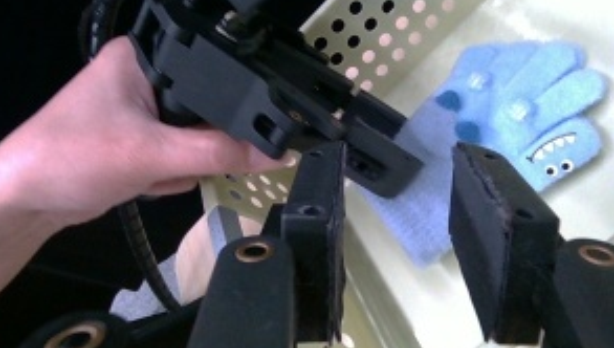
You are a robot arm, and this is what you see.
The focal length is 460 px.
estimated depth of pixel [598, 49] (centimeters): 22.2
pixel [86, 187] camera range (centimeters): 20.9
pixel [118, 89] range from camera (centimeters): 21.1
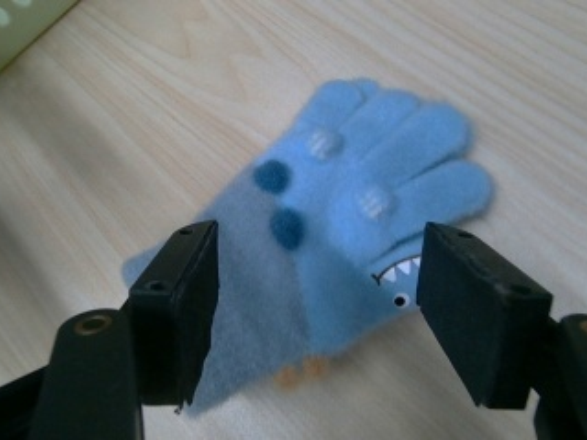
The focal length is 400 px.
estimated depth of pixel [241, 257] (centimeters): 13.5
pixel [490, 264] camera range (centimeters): 7.7
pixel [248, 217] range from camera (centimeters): 14.1
